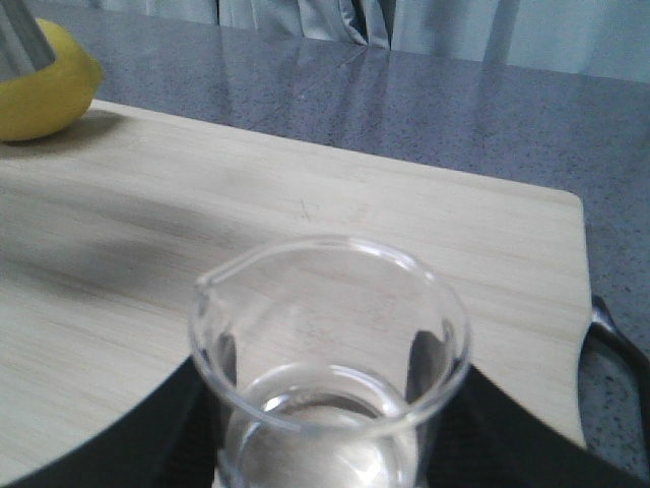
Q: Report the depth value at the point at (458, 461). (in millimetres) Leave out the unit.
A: 87
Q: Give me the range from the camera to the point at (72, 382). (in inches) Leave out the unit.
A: 5.8
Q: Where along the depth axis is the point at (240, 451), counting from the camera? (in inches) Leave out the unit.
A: 3.5
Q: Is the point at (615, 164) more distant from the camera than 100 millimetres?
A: Yes.
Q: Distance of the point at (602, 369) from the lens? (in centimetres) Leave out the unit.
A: 18.3
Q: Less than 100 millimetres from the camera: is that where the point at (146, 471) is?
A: Yes.
